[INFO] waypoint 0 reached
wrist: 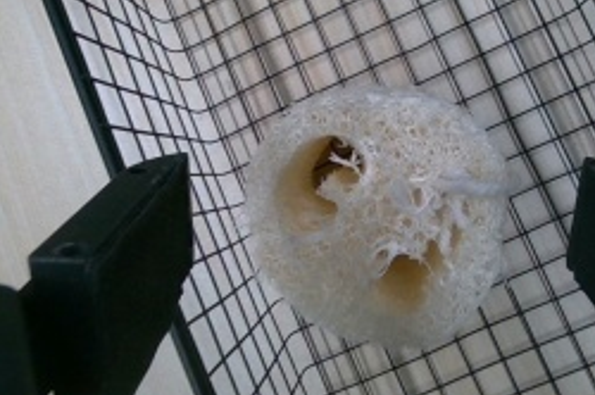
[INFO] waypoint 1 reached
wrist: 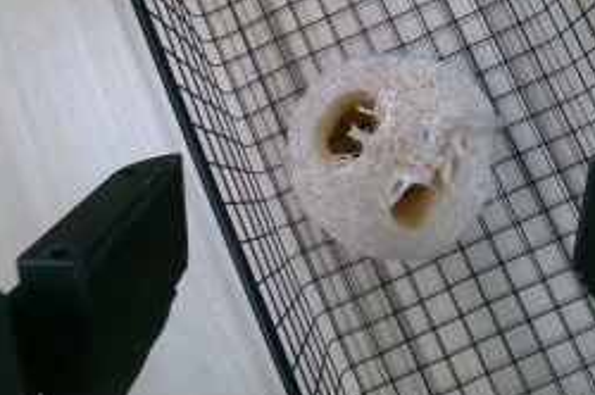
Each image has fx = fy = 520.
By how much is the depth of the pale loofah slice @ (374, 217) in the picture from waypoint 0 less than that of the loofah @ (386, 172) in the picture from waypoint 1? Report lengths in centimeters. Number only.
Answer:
3.4
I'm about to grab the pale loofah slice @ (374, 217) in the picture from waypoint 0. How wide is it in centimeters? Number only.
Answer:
5.7
